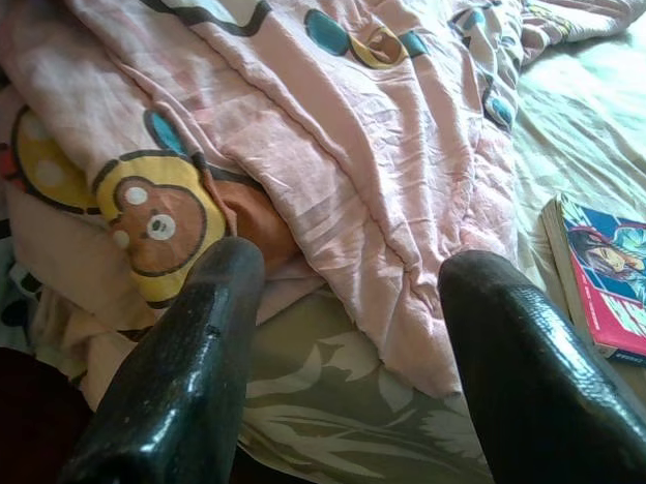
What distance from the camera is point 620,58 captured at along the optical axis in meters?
0.708

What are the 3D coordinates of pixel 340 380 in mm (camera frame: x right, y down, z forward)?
(11, 95, 288)

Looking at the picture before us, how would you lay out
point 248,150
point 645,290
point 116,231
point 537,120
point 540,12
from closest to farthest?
point 116,231
point 248,150
point 645,290
point 537,120
point 540,12

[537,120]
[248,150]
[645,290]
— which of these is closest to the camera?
[248,150]

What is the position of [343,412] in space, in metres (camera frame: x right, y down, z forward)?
(0.015, 0.127, 0.310)

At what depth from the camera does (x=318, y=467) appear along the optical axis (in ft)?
1.204

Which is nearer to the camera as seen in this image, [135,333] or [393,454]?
[135,333]

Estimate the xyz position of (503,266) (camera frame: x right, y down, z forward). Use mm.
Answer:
(37, 5, 86)

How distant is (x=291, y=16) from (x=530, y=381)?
15.12 inches

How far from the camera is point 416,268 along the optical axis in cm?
27.2

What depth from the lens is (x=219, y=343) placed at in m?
0.063

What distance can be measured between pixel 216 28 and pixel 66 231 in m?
0.150

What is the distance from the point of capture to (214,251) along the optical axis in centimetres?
9.3

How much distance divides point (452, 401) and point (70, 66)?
308 mm

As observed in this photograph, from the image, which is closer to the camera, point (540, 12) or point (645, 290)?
point (645, 290)

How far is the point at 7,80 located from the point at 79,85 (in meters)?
0.048

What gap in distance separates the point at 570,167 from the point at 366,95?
0.261 metres

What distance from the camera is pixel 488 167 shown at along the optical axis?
1.203 feet

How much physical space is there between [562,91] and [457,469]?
497 millimetres

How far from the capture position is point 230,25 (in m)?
0.274

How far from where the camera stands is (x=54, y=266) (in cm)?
22.6

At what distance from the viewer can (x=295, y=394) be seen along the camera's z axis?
305 mm

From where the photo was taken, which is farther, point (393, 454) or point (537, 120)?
point (537, 120)
